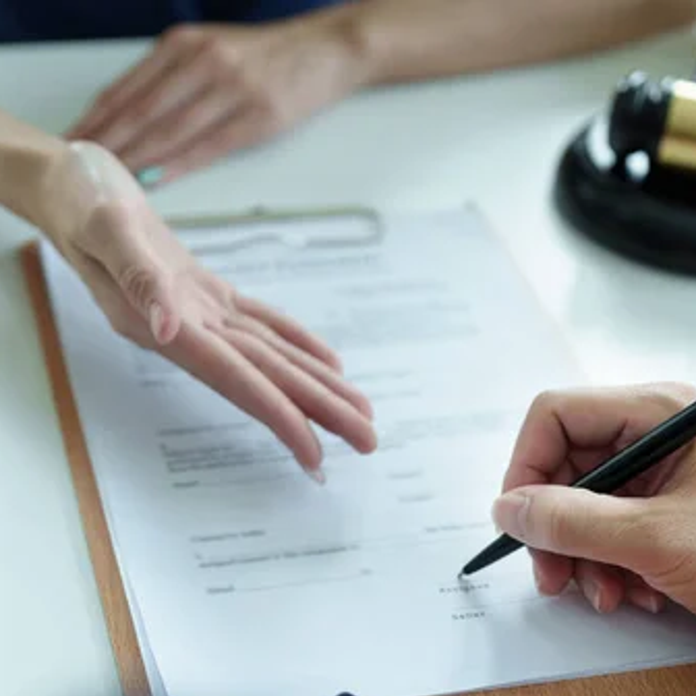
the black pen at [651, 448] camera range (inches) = 27
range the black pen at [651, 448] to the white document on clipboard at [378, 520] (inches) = 4
